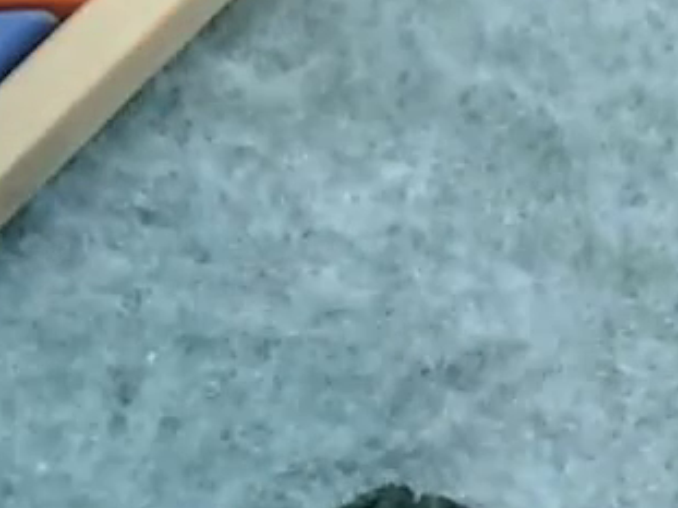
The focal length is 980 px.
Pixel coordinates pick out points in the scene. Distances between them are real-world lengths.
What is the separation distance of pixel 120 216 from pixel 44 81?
0.070 feet

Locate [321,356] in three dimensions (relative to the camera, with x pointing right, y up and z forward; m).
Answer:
(-0.003, -0.015, 0.142)

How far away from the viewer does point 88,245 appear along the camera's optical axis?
14.9cm

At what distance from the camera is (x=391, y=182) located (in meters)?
0.15

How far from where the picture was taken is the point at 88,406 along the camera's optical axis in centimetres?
14.4

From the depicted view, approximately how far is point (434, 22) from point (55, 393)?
3.03 inches

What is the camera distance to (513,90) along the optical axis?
14.7cm

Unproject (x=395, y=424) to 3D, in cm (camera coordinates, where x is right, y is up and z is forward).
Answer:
(0.8, -2.4, 13.8)

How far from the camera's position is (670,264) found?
139 mm

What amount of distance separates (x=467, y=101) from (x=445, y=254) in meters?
0.02

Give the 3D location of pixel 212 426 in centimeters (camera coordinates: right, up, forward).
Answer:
(-1.8, -2.4, 14.1)

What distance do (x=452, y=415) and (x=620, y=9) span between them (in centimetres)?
6.6

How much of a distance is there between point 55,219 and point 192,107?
0.03m

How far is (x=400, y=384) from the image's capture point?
0.458ft

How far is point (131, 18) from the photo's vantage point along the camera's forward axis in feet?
0.50

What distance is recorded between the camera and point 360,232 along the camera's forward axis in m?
0.14

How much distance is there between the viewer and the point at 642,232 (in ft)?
0.46

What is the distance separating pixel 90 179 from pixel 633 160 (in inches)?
3.13
